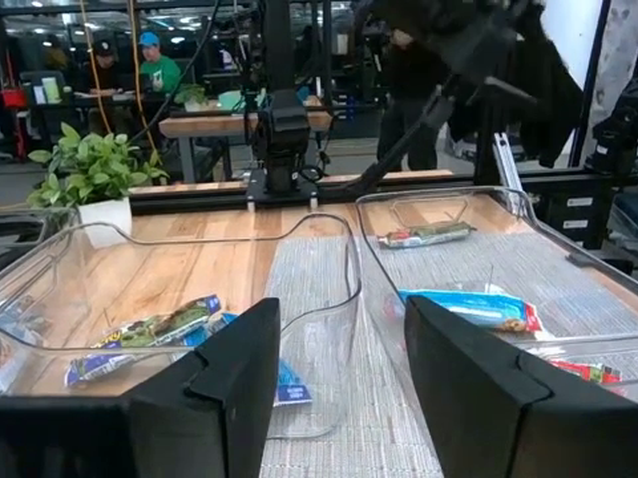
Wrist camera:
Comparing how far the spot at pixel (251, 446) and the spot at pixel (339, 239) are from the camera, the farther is the spot at pixel (339, 239).
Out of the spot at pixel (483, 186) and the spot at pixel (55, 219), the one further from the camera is the spot at pixel (483, 186).
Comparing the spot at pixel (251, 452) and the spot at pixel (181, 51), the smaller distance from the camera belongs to the spot at pixel (251, 452).
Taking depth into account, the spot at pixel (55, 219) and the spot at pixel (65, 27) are 4.131 metres apart.
